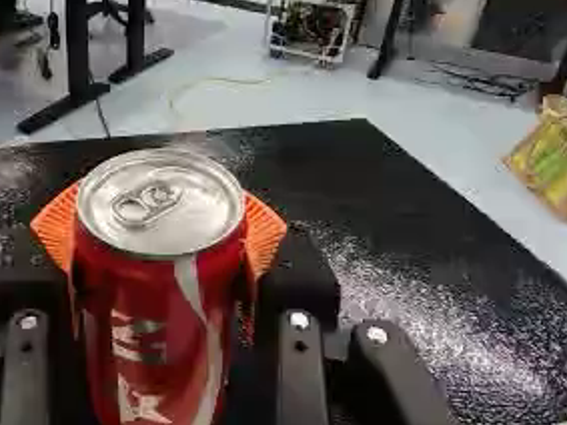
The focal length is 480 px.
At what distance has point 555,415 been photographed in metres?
0.324

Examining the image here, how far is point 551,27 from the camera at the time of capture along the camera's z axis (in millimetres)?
3034

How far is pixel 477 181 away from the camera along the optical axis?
2.180 m

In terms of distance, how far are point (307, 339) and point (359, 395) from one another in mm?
17

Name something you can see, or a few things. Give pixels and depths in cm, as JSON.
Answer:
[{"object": "can", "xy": [155, 317], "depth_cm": 14.9}]

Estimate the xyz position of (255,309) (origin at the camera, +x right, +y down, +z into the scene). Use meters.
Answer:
(-0.009, 0.028, 0.149)

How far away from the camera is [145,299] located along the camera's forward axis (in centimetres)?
14.4

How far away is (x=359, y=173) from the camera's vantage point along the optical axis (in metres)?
0.492

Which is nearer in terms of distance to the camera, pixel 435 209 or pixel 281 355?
pixel 281 355

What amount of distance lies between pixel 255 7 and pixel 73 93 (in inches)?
95.61

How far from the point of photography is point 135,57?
2.433 meters

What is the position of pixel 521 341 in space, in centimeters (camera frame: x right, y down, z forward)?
(14.3, 7.6, 36.3)

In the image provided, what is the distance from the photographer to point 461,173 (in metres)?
2.212

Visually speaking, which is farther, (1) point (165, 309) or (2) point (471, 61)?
(2) point (471, 61)

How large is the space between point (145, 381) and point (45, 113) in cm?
204.7

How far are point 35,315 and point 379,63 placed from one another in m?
3.073

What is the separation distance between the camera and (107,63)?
249.2 centimetres

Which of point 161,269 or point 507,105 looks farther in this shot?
point 507,105
